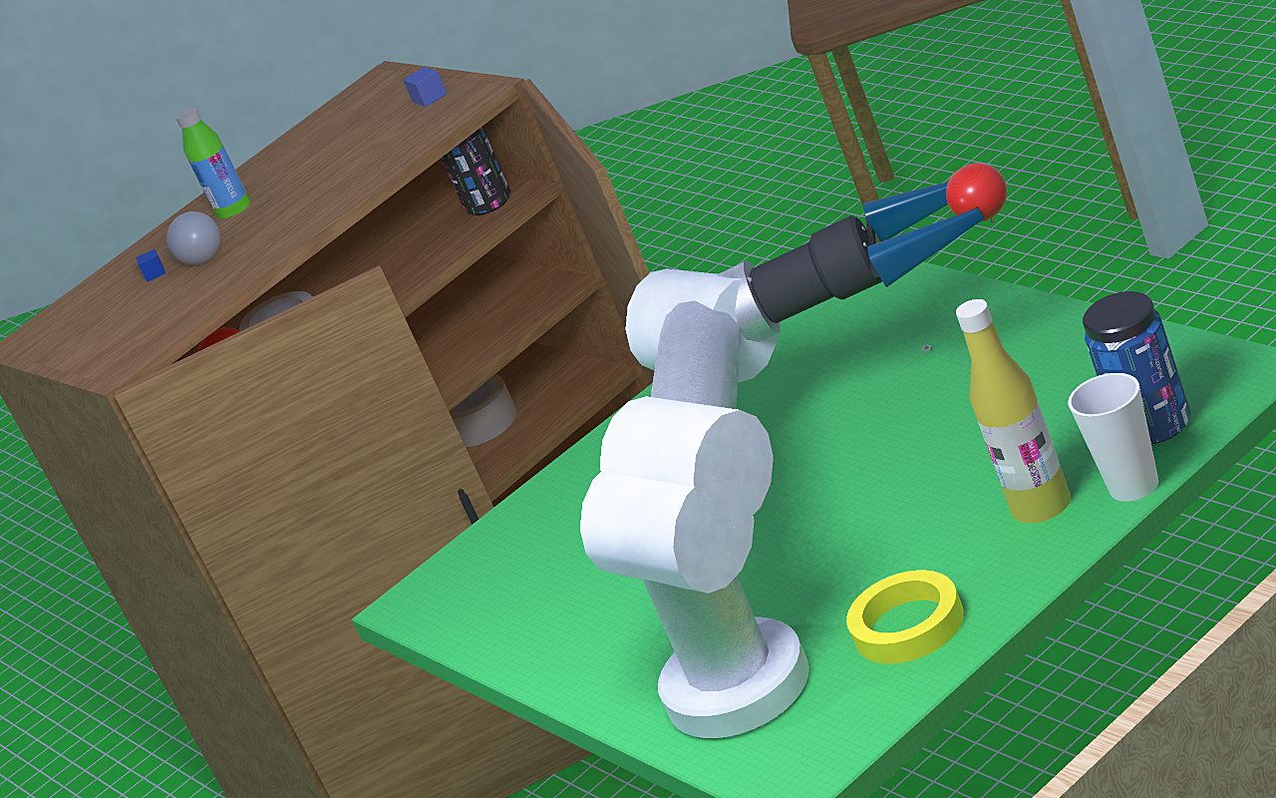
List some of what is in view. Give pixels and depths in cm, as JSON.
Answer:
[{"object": "bottle", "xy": [1012, 422], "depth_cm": 274.6}, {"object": "jar", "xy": [1139, 355], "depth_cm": 278.5}]

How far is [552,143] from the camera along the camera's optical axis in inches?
148.37

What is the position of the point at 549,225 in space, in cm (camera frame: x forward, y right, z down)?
(395.1, -11.9, -23.4)

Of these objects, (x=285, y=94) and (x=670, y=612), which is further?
(x=285, y=94)

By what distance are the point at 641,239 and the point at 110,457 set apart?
163.9cm

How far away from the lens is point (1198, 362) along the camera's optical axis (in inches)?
115.50

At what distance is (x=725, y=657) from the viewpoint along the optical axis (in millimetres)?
2682

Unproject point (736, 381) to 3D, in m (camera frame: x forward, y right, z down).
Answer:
(2.848, 0.096, -0.017)

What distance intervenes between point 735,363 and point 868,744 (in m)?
0.439

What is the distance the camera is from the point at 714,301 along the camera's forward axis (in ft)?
9.679

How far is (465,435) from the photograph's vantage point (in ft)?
13.077

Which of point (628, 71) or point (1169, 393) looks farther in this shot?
point (628, 71)

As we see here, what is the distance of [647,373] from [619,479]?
134.4 cm

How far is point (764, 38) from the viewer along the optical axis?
5414mm

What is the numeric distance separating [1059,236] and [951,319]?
1415 mm

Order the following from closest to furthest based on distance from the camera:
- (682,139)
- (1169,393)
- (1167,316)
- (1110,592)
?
(1169,393) → (1110,592) → (1167,316) → (682,139)

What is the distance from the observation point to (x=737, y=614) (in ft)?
8.782

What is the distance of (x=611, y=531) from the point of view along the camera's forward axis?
263.0cm
